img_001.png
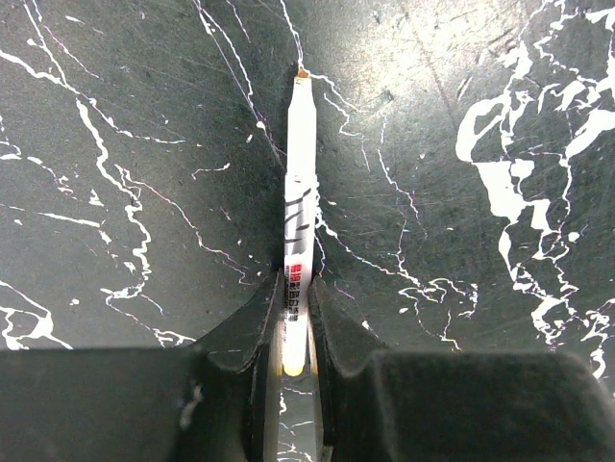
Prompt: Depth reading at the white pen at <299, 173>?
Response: 0.120m

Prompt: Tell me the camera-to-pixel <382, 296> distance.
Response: 0.158m

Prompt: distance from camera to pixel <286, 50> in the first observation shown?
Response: 0.101m

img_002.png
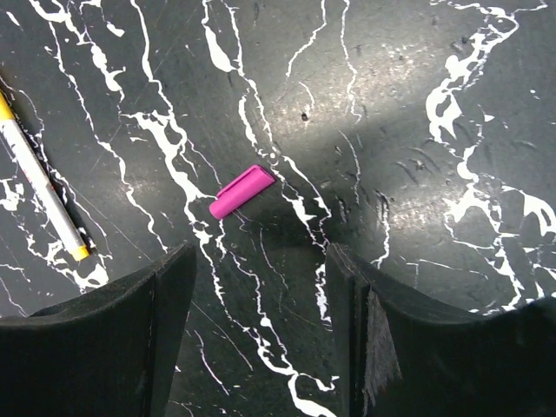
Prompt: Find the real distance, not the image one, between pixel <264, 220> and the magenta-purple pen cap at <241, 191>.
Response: 0.024m

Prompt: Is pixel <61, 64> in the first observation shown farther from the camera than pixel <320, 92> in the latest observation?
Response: nope

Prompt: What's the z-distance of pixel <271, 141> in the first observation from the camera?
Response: 0.116m

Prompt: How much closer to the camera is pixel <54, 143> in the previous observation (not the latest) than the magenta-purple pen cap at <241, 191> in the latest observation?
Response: 0.084m

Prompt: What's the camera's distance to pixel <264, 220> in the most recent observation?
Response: 0.207m

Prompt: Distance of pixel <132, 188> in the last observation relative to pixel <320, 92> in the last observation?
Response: 0.131m

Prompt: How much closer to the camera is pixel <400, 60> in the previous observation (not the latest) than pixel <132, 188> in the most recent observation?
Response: 0.114m

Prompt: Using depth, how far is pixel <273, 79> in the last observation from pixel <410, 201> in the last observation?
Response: 0.101m

